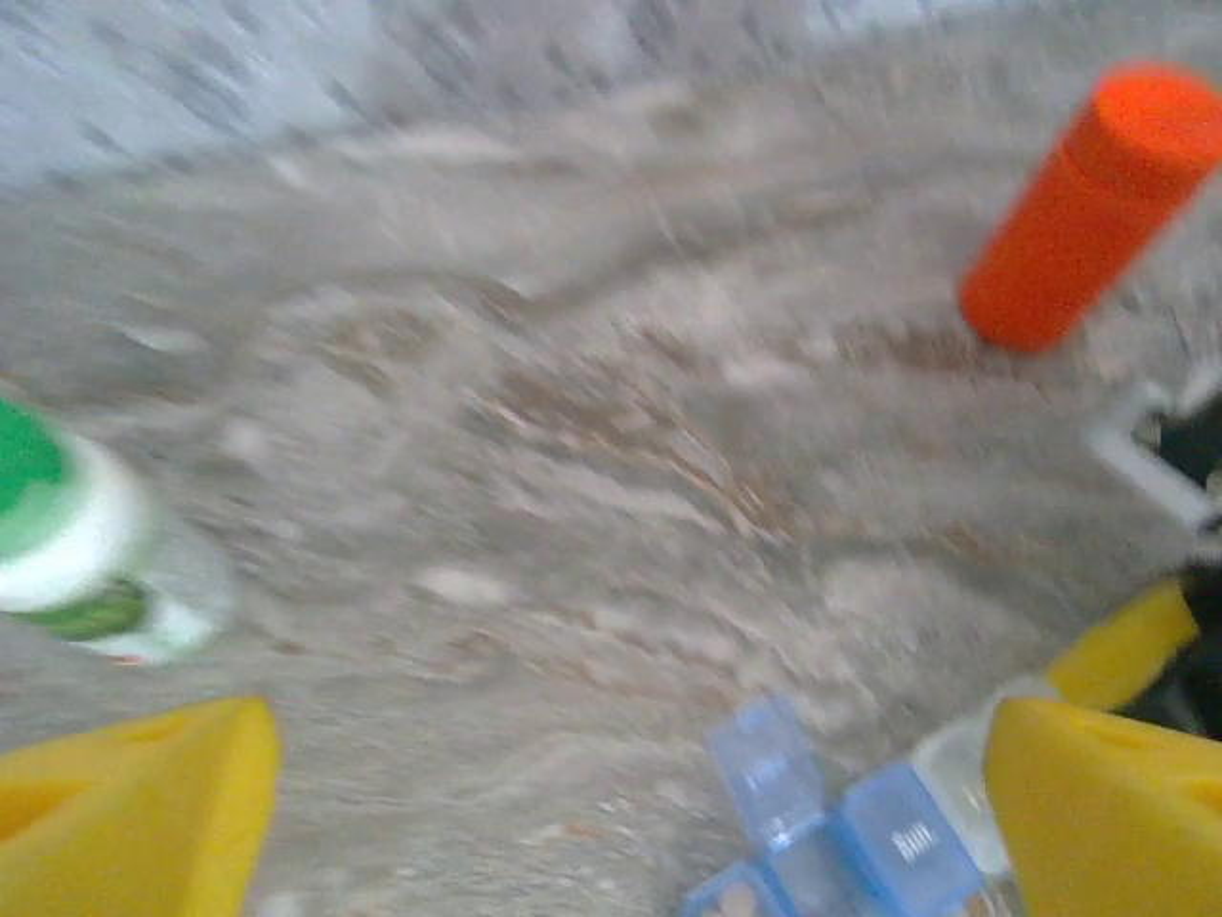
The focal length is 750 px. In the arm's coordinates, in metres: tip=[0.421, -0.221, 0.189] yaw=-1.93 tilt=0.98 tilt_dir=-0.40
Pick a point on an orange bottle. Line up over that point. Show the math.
Orange bottle: at (1138, 151)
Where the gripper would land: (603, 837)
Error right in the image ≈ 0.175 m
Error up in the image ≈ 0.200 m
Image right, in the arm's axes = (cos(yaw), sin(yaw)) = (cos(-1.93), sin(-1.93)) = (-0.352, -0.936)
Image up, in the arm's axes = (-sin(yaw), cos(yaw)) = (0.936, -0.352)
Move = error right × image right + error up × image up = 0.175 × (-0.352, -0.936) + 0.200 × (0.936, -0.352) = (0.126, -0.234) m
Goal = tip + move = (0.421, -0.221) + (0.126, -0.234) = (0.547, -0.455) m
Length of the move = √(0.126² + (-0.234)²) = 0.266 m
Lined up before the move (within 0.02 m)? 0.266 ≥ 0.02, so no
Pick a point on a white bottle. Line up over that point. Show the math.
White bottle: at (104, 568)
Where the gripper would land: (603, 837)
Error right in the image ≈ -0.138 m
Error up in the image ≈ 0.059 m
Image right, in the arm's axes = (cos(yaw), sin(yaw)) = (cos(-1.93), sin(-1.93)) = (-0.352, -0.936)
Image up, in the arm's axes = (-sin(yaw), cos(yaw)) = (0.936, -0.352)
Move = error right × image right + error up × image up = -0.138 × (-0.352, -0.936) + 0.059 × (0.936, -0.352) = (0.104, 0.108) m
Goal = tip + move = (0.421, -0.221) + (0.104, 0.108) = (0.525, -0.113) m
Length of the move = √(0.104² + 0.108²) = 0.150 m
Lined up before the move (within 0.02 m)? 0.150 ≥ 0.02, so no
